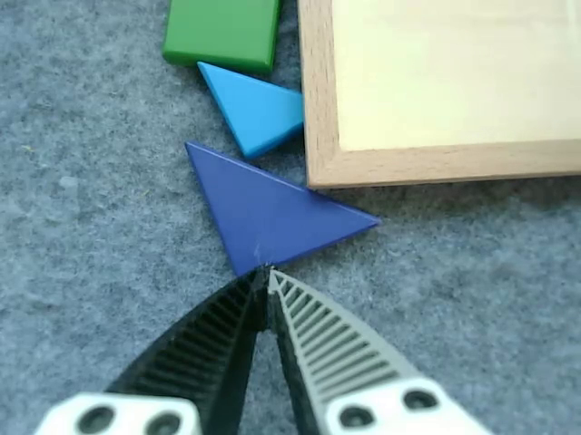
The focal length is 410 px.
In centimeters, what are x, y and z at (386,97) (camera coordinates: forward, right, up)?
(12.8, 3.0, 3.7)

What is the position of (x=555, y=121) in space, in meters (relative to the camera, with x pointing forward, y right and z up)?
(0.127, 0.082, 0.029)

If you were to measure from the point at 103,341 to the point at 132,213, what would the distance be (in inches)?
1.67

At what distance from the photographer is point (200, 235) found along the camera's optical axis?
0.439 ft

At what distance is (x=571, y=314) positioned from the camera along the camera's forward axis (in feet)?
0.412

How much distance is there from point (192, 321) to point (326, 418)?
4.1 centimetres

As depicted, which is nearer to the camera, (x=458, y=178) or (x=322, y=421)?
(x=322, y=421)

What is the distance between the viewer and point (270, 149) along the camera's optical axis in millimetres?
129

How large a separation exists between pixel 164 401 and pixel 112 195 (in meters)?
0.085

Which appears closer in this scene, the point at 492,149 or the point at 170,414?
the point at 170,414

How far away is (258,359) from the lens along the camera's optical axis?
0.430 feet

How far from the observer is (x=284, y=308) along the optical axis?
0.103 metres

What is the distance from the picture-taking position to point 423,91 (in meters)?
0.130

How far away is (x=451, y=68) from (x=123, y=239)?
11.9cm

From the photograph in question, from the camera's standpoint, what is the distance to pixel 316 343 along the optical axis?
90 mm

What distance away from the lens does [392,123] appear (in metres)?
0.128

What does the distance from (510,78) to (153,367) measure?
0.130 meters

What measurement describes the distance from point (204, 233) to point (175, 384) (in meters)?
0.060

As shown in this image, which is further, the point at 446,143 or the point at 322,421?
the point at 446,143

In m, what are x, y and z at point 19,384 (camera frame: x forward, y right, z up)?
(0.135, -0.089, -0.056)

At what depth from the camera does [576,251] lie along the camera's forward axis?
0.126 meters
